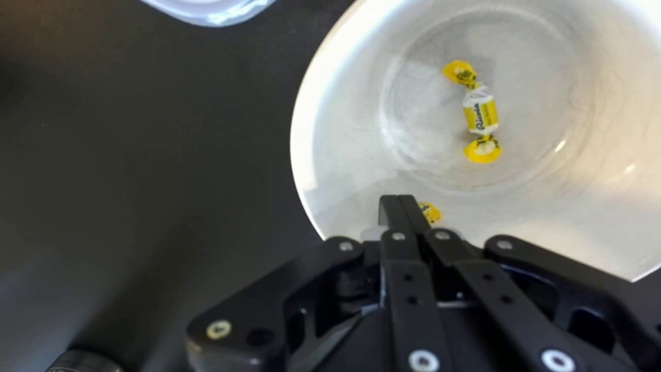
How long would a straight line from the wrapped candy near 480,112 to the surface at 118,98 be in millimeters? 219
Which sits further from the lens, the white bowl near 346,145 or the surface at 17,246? surface at 17,246
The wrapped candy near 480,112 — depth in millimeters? 198
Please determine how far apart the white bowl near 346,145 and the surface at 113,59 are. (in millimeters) 154
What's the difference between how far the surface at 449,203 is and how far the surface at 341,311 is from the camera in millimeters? 95
